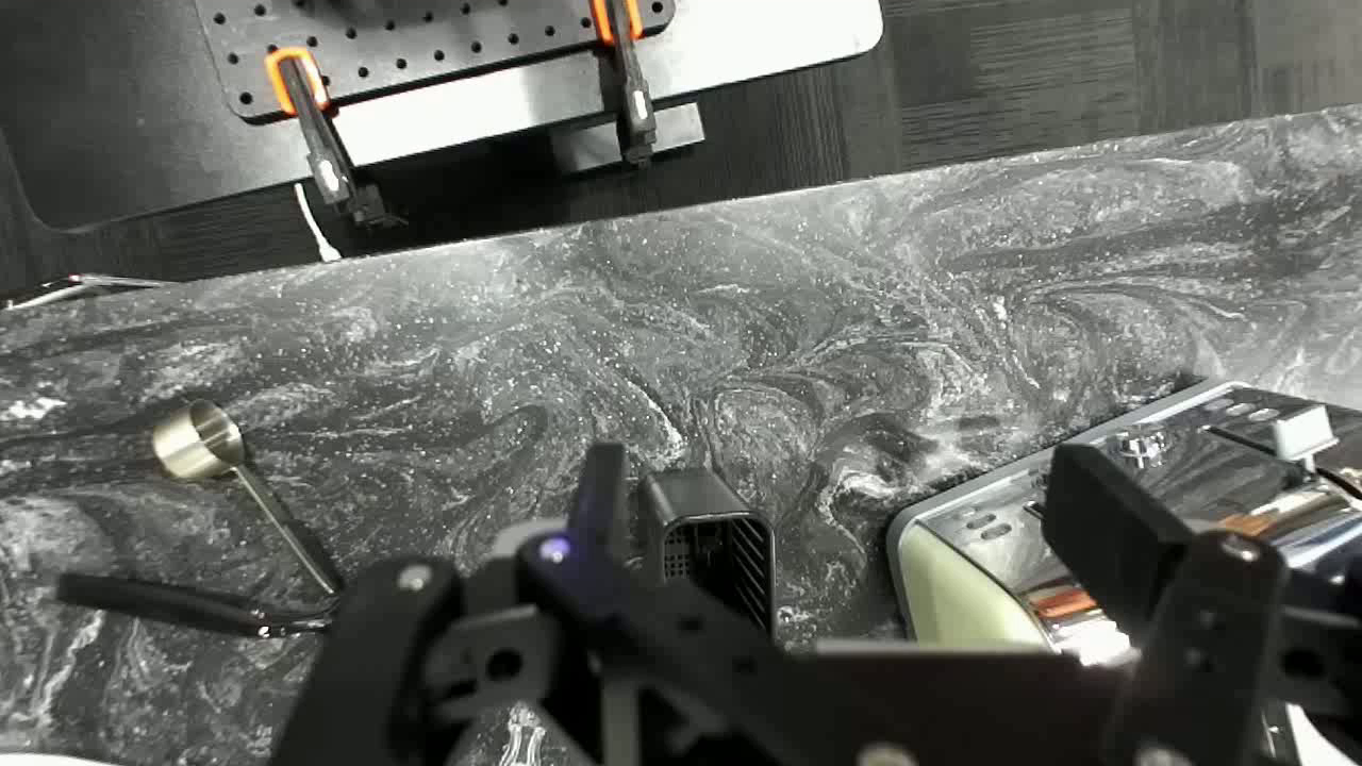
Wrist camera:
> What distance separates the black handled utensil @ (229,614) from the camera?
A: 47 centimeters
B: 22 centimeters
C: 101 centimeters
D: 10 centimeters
A
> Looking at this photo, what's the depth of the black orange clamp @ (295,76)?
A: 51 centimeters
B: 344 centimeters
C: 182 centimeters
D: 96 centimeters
A
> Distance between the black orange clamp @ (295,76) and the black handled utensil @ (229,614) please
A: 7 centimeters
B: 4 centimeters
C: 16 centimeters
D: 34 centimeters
D
